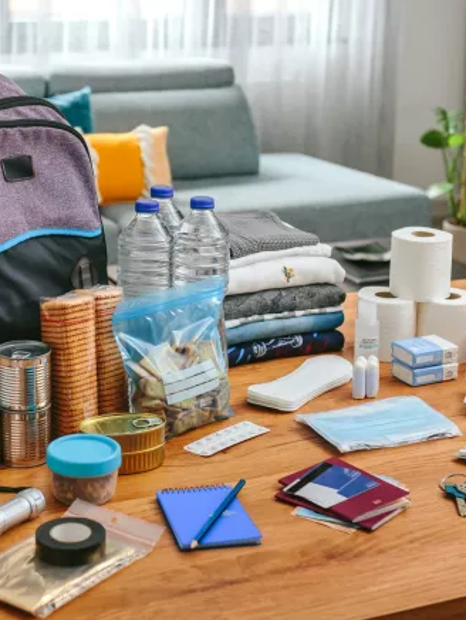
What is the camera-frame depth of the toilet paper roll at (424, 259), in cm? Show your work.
Edges: (419, 226), (419, 302)
True size across the view ~ 11.8 cm
Apparent size = 302 - 226 = 76 px
Focal length ~ 1200 px
Depth = focal length * true size / apparent size = 1200 * 11.8 / 76 = 186.3 cm
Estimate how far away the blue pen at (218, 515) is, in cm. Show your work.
Edges: (244, 479), (192, 548)
True size across the view ~ 9.7 cm
Apparent size = sqrt((244 - 192)**2 + (548 - 479)**2) = 86 px
Depth = focal length * true size / apparent size = 1200 * 9.7 / 86 = 135.3 cm
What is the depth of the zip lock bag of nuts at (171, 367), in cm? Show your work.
Edges: (171, 287), (171, 437)
True size across the view ~ 19.4 cm
Apparent size = 437 - 287 = 150 px
Depth = focal length * true size / apparent size = 1200 * 19.4 / 150 = 155.2 cm
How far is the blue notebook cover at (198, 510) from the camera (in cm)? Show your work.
Edges: (156, 493), (260, 542)
True size across the view ~ 12.8 cm
Apparent size = sqrt((260 - 156)**2 + (542 - 493)**2) = 115 px
Depth = focal length * true size / apparent size = 1200 * 12.8 / 115 = 133.6 cm
